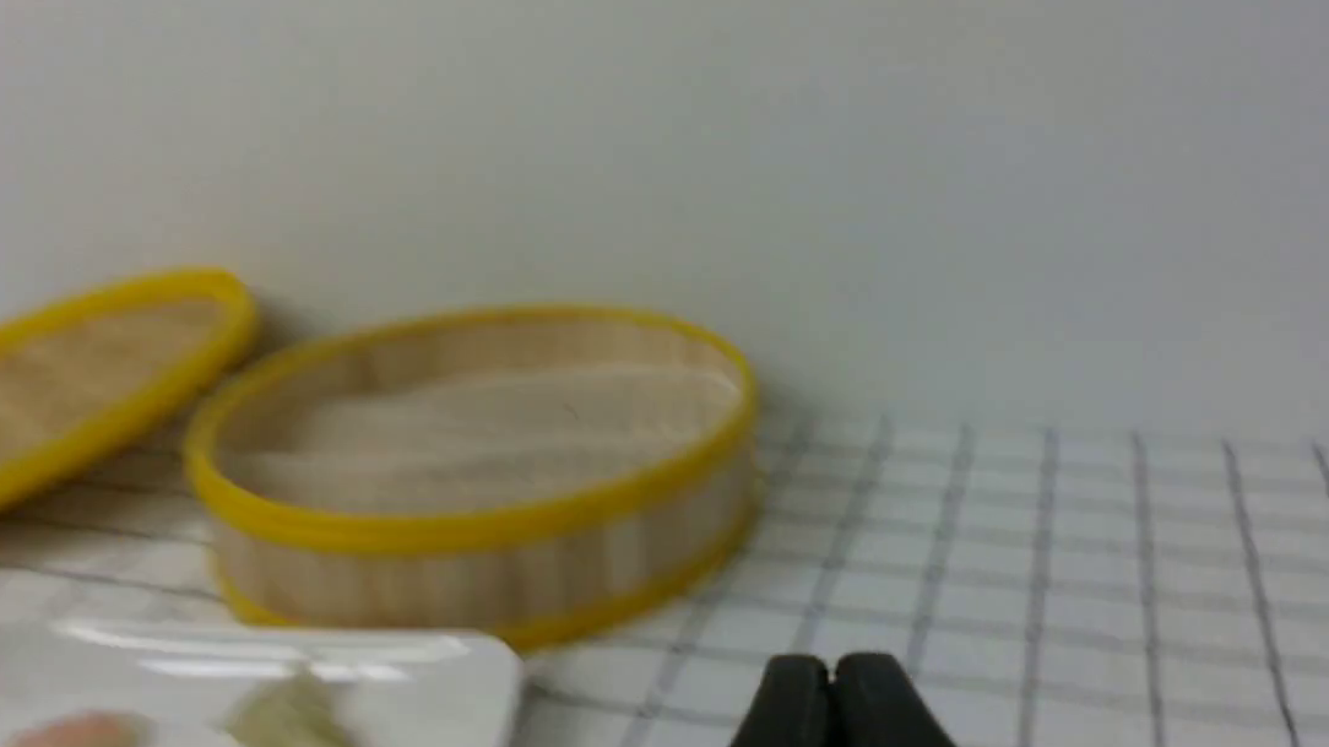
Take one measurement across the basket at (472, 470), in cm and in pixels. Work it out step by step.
Physical span: about 24.3 cm
Edges: (190, 477), (754, 477)
Span in pixels = 754 - 190 = 564 px
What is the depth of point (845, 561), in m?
0.514
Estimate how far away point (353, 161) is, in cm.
65.9
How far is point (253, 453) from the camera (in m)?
0.533
